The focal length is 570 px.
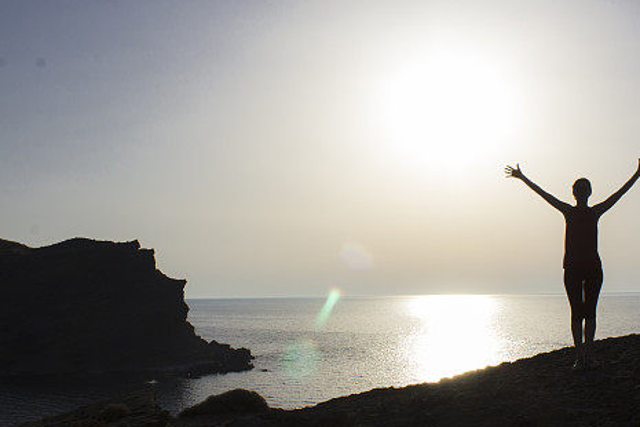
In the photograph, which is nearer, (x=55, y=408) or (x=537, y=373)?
(x=537, y=373)

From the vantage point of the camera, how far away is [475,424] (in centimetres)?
905

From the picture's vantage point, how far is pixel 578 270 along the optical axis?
9.51 metres

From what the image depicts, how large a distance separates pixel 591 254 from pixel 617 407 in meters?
2.63

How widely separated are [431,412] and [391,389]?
256cm

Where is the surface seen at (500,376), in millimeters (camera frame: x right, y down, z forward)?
(3695, 3364, 11159)

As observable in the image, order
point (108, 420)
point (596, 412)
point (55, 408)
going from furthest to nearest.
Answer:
point (55, 408)
point (108, 420)
point (596, 412)

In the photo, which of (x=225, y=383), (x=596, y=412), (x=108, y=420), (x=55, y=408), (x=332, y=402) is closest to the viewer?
(x=596, y=412)

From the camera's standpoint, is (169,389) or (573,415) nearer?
(573,415)

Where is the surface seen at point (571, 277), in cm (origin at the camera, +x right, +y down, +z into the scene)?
(450, 117, 956)

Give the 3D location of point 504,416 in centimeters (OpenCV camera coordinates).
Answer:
(302, 334, 891)

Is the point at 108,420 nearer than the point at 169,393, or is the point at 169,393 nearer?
the point at 108,420

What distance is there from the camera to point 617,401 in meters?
8.29

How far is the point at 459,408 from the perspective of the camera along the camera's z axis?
387 inches

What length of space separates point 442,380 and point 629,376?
3.98 m

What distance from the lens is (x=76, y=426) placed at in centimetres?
904

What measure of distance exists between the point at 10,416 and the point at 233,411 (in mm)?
60397

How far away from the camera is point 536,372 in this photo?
35.5 ft

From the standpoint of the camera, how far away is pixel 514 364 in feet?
39.4

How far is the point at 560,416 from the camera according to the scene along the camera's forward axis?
8.29 metres

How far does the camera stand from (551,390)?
9461mm

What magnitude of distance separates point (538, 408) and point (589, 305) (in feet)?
7.12

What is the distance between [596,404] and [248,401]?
24.1 feet
